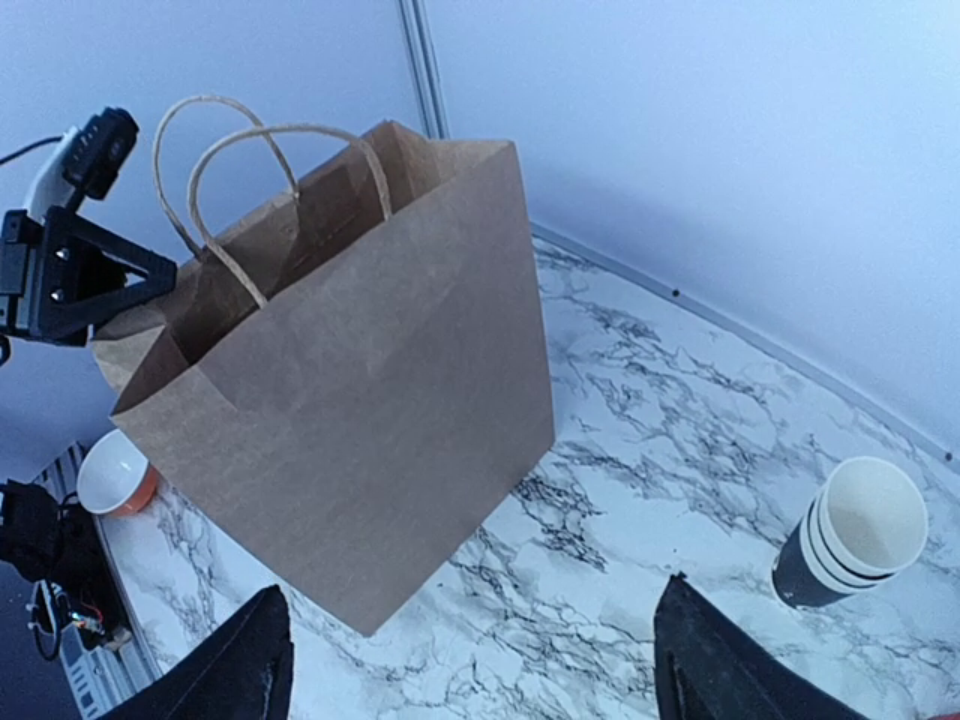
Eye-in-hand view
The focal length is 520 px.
What lateral offset do the fingertips have to make up to be aligned with the bag @ (x=335, y=383)? Use a full sentence.
Answer:
The arm's lateral step to align the jaws with the bag @ (x=335, y=383) is 6.8 centimetres to the left.
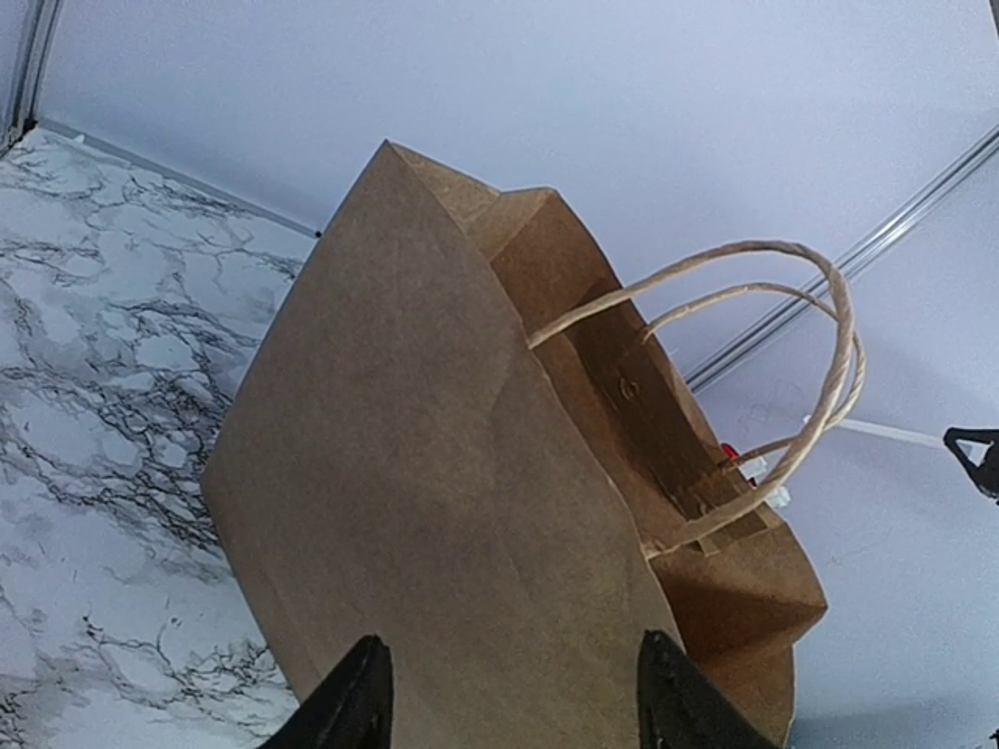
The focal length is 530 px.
What lateral offset do the fingertips have to make up to be aligned with the bag @ (x=445, y=482)? Use a full sentence.
Answer:
The arm's lateral step to align the jaws with the bag @ (x=445, y=482) is 2.3 centimetres to the left.
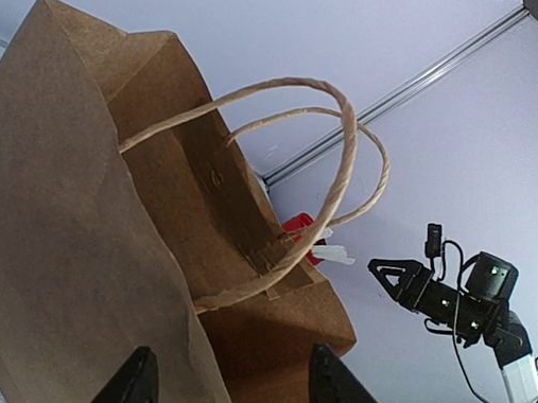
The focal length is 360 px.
What lateral offset do the fingertips have to make up to be aligned with the bag @ (x=66, y=238)? Use a full sentence.
Answer:
The arm's lateral step to align the jaws with the bag @ (x=66, y=238) is 8.0 centimetres to the left.
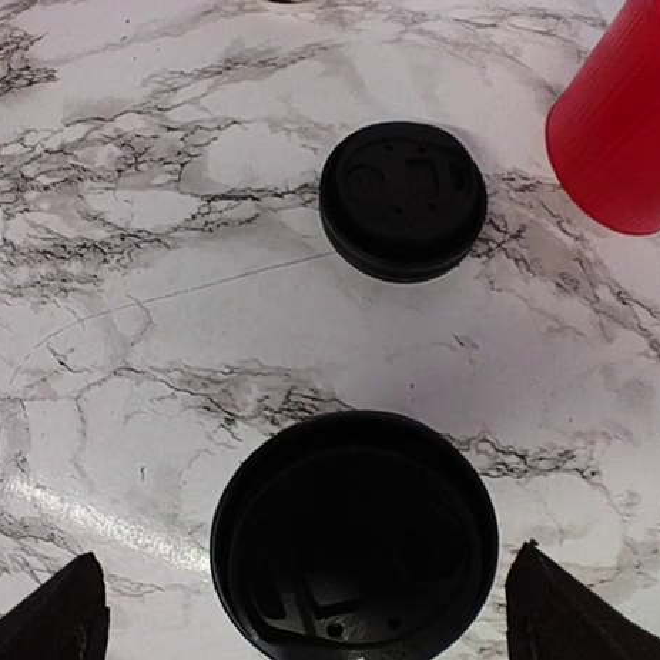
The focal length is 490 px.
What lateral offset do the fingertips have to make up to be aligned with the black lid @ (x=404, y=198)? Use a full sentence.
Answer:
The arm's lateral step to align the jaws with the black lid @ (x=404, y=198) is 4.9 centimetres to the right.
